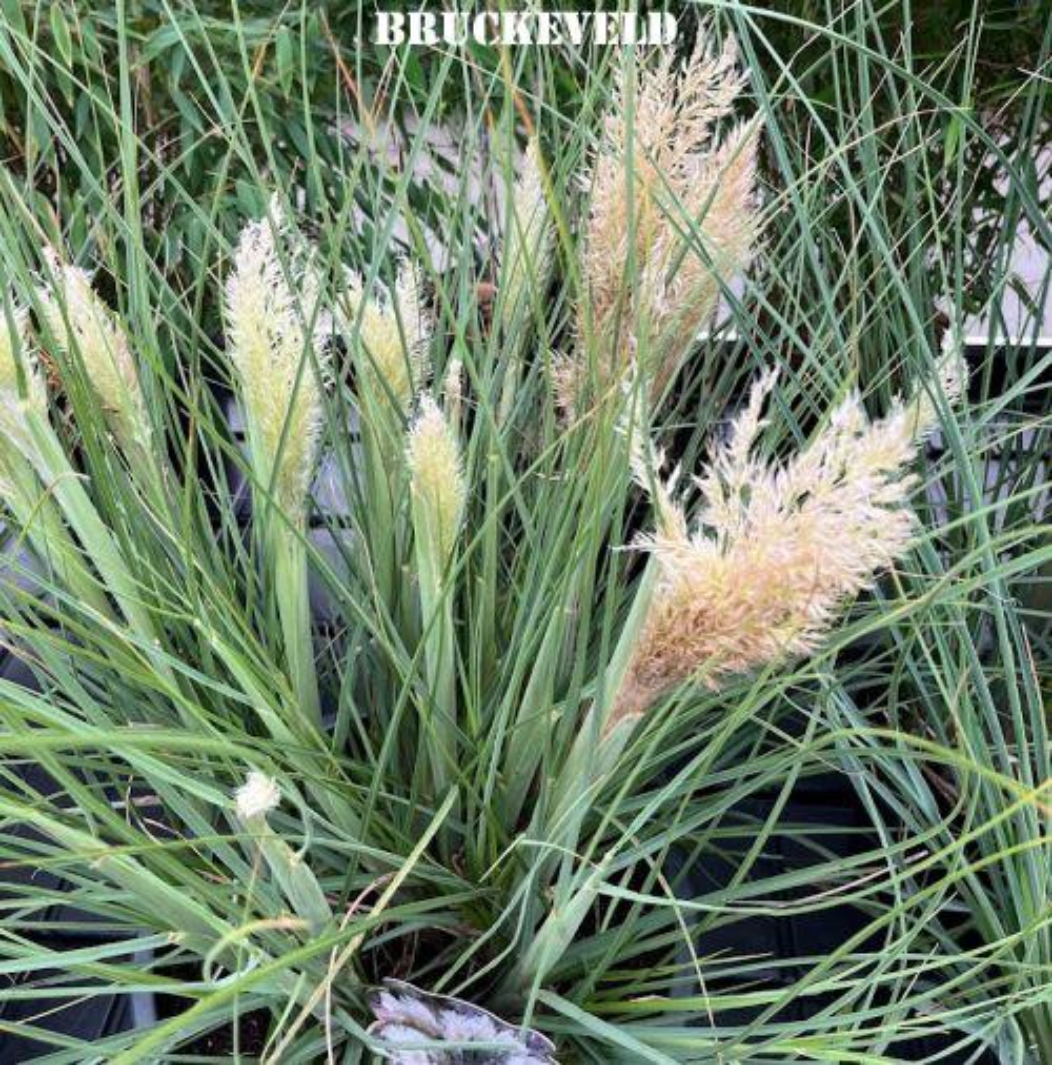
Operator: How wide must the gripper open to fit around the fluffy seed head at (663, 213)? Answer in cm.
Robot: 9.6 centimetres
